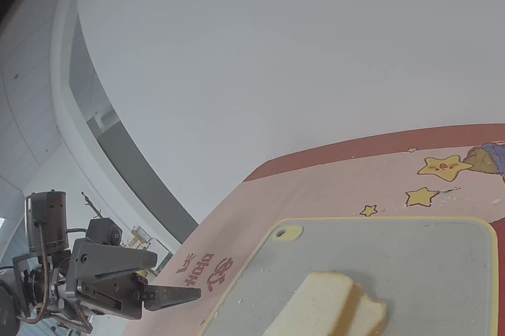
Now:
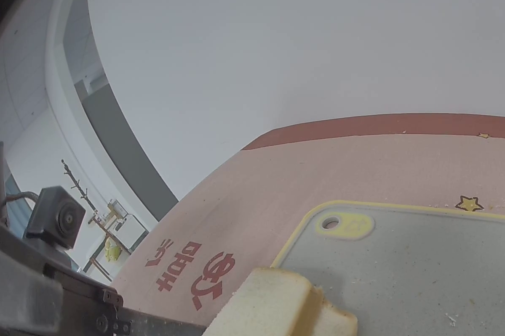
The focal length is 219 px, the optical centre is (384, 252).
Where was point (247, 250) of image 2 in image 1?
[240, 254]
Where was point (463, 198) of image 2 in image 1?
[366, 206]
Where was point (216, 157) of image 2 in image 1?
[227, 185]
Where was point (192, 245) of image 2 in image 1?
[208, 255]
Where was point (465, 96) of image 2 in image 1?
[405, 116]
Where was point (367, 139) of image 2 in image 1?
[326, 167]
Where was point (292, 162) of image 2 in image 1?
[274, 191]
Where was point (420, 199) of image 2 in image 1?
[339, 212]
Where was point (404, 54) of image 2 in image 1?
[350, 90]
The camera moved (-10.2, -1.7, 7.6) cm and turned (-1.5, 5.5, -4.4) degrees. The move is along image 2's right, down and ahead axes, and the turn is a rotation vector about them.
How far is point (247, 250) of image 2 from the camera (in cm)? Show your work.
In image 1: (240, 254)
Lens distortion: too large to triangulate
Depth by eye: about 16.3 cm
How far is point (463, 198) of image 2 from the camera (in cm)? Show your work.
In image 1: (366, 206)
Lens distortion: small
With the camera's turn undone = (366, 206) rotated by (1.5, -5.5, 4.4) degrees = (348, 197)
Shift in x = 348 - 463 = -115 px
Pixels from centre = 348 - 384 = -36 px
Depth = (focal length * move right - pixels from centre * move ahead) / shift = (219 * (-10.2) - (-36) * 7.6) / (-115) = (-2233.8 - (-273.6)) / (-115) = -1960.2 / (-115) = 17.0 cm
